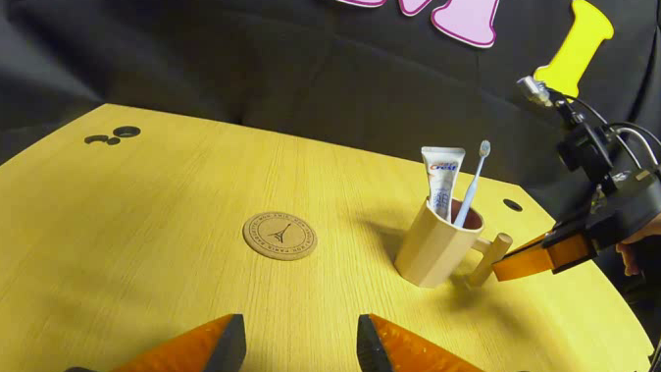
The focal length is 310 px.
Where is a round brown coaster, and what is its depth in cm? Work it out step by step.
Position in the image: (280, 236)
Endpoints: (243, 236), (316, 236)
Apparent span = 316 - 243 = 73 px
Physical span ≈ 9.1 cm
Depth = focal length · physical span / apparent span = 310 · 9.1 / 73 = 38.6 cm
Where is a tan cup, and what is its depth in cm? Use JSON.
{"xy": [437, 243], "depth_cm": 31.5}
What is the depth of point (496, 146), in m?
0.658
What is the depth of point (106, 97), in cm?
56.0
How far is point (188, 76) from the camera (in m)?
0.558
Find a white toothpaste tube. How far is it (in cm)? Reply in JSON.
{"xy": [441, 157], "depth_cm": 32.9}
